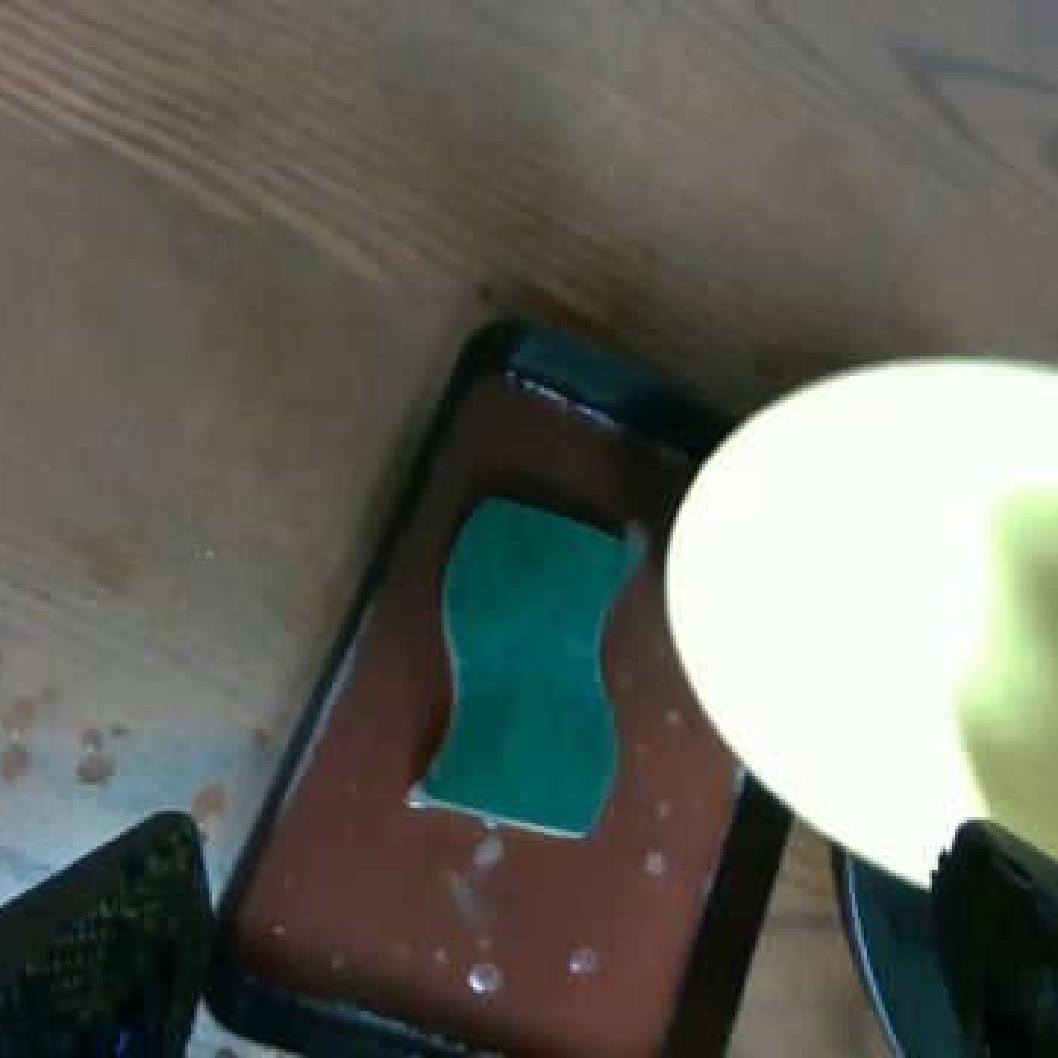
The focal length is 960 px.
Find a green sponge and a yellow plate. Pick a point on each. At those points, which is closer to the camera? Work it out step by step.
Green sponge: at (539, 571), depth ≈ 36.7 cm
Yellow plate: at (1015, 606), depth ≈ 25.5 cm
Comparison: 25.5 < 36.7
Closer to the camera: yellow plate
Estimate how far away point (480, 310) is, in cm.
41.1
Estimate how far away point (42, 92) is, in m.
0.375
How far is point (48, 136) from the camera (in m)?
0.373
